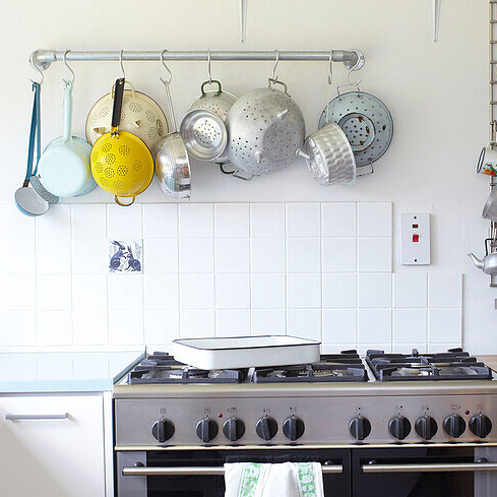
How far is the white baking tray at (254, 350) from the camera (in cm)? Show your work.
Opposite edges: (170, 355), (320, 347)
Physical span ~ 38.4 cm
Span in the image = sqrt((320 - 170)**2 + (355 - 347)**2) = 150 px
Focal length ~ 900 px
Distance from the camera = focal length * physical span / span in the image = 900 * 38.4 / 150 = 230.4 cm
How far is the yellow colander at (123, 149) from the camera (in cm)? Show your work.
Opposite edges: (113, 86), (149, 185)
Physical span ~ 29.6 cm
Span in the image = sqrt((149 - 113)**2 + (185 - 86)**2) = 105 px
Distance from the camera = focal length * physical span / span in the image = 900 * 29.6 / 105 = 253.7 cm
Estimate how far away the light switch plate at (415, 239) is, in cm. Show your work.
Opposite edges: (415, 212), (415, 266)
Physical span ~ 16.7 cm
Span in the image = 266 - 212 = 54 px
Distance from the camera = focal length * physical span / span in the image = 900 * 16.7 / 54 = 278.3 cm
